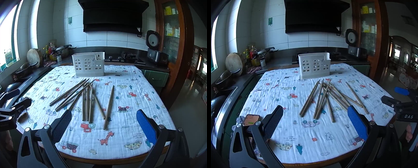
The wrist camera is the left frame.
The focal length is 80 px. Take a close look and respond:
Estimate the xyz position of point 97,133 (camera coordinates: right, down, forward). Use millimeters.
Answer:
(-17, 130, 204)

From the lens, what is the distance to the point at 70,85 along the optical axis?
1.352 ft

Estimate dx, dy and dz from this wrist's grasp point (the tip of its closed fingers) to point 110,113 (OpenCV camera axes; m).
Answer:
(0.024, 0.052, 0.135)

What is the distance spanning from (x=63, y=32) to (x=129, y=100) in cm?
147.1

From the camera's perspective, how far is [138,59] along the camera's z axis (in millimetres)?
954

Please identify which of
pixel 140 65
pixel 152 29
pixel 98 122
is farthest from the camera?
pixel 152 29

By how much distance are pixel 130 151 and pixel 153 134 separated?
0.505 ft

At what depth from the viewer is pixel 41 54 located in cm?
73.8

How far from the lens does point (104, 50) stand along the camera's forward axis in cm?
118.4

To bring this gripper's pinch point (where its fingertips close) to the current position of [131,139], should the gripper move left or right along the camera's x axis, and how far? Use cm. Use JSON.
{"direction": "right", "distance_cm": 8.1}

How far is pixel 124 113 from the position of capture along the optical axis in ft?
0.861

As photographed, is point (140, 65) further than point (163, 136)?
Yes

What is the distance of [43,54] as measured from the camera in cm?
84.1

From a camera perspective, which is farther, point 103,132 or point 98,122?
point 98,122

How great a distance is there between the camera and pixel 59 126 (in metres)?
0.071

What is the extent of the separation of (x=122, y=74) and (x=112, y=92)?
212 millimetres

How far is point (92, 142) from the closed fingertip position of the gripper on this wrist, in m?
0.126

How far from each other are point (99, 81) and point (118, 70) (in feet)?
0.754

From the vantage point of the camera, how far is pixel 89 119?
0.239m

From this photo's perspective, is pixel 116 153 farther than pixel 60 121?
Yes

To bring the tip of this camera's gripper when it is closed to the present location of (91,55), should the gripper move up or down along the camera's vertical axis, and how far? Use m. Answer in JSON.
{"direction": "up", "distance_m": 0.220}

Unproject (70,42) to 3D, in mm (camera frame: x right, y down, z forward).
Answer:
(-576, -781, 1138)

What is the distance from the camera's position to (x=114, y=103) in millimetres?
306

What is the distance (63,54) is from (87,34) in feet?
1.630

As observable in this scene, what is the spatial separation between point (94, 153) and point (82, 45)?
138.7 centimetres

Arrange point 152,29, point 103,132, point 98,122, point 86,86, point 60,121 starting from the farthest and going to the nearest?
point 152,29 > point 86,86 > point 98,122 > point 103,132 > point 60,121

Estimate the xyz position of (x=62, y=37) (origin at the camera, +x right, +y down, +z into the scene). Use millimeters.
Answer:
(-729, -895, 1067)
